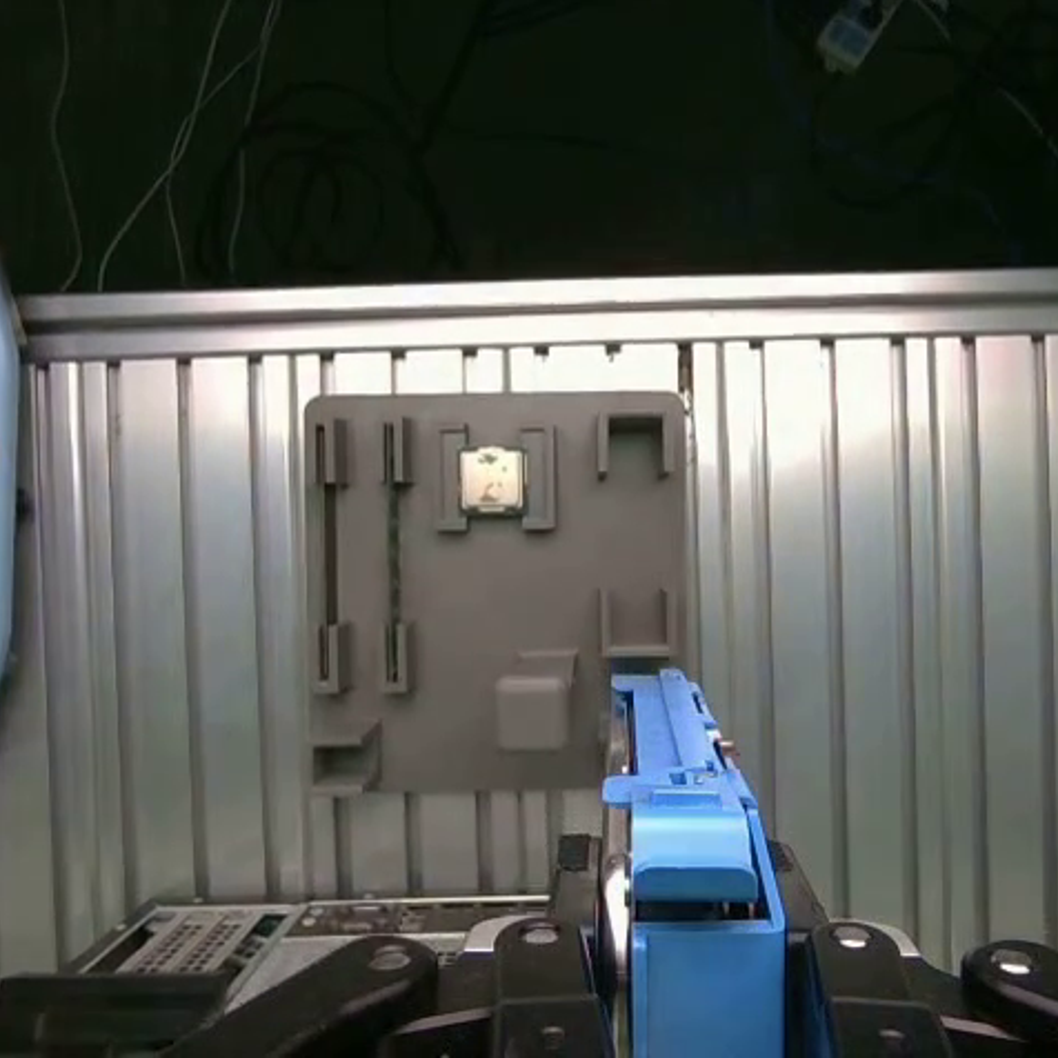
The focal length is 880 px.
20in wide hole, the grey fixture plate pass or not
Yes.
Which of the two, the grey fixture plate or the disk, is further from the camera?
The grey fixture plate.
Estimate the camera's range to the ribbed metal table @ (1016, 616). Answer in inches.
19.3in.
